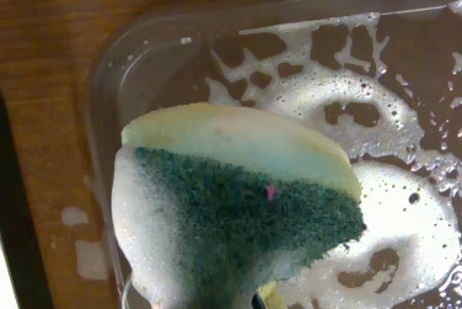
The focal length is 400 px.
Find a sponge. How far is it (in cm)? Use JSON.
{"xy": [235, 198], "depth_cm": 7.4}
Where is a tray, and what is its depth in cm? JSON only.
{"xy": [404, 62], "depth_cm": 20.5}
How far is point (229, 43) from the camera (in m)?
0.207
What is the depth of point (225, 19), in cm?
20.2
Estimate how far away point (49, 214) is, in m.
0.234
